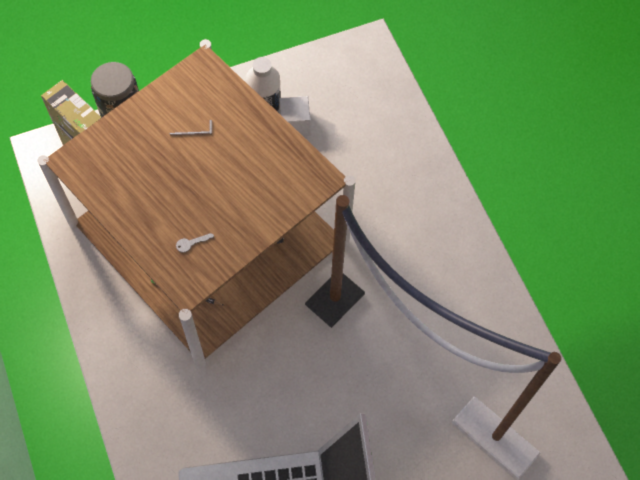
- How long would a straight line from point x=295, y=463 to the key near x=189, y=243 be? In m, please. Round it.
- They're about 0.4m apart.
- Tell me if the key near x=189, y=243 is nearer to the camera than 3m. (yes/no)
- yes
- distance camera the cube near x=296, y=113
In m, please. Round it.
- Depth: 1.6m.
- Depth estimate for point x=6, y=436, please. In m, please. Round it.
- The depth is 2.0m.
